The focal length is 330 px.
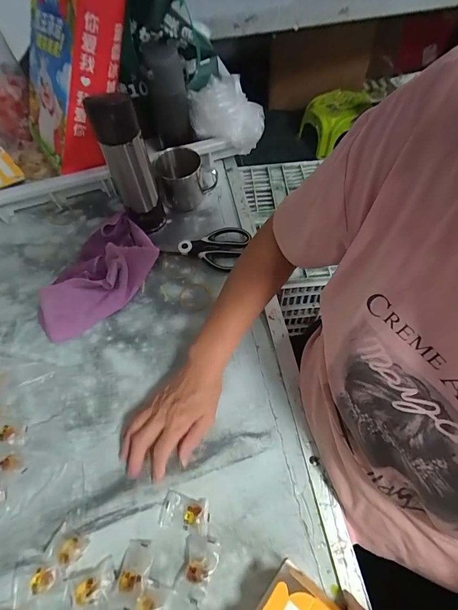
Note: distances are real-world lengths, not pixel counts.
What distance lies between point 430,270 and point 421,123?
100mm

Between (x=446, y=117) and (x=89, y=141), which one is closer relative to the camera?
(x=446, y=117)

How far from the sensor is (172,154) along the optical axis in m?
0.603

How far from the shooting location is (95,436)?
1.412 ft

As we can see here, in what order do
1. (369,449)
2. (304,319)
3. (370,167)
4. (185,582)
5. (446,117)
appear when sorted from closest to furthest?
(446,117) → (370,167) → (369,449) → (185,582) → (304,319)

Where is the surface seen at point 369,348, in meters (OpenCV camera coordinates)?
(0.119, 0.037, 0.278)

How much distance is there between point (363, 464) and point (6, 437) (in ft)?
1.424

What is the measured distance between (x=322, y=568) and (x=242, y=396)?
0.203 metres

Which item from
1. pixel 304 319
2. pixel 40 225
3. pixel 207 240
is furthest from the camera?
pixel 304 319

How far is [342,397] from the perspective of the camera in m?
0.323

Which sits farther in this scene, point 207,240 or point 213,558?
point 207,240

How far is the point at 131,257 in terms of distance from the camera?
543 mm

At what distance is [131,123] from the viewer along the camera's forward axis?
451 millimetres

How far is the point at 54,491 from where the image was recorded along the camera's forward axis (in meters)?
0.399

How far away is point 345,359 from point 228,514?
234 mm

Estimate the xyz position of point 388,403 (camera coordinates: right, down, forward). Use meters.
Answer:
(0.133, 0.082, 0.273)

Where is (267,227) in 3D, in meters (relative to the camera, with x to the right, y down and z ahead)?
(0.050, -0.100, 0.422)

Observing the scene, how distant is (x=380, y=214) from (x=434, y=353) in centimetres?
11.6

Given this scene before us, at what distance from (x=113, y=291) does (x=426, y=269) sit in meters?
0.431

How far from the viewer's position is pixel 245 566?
355mm

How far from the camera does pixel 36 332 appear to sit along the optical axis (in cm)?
51.9

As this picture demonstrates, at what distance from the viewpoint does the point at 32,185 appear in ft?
1.914
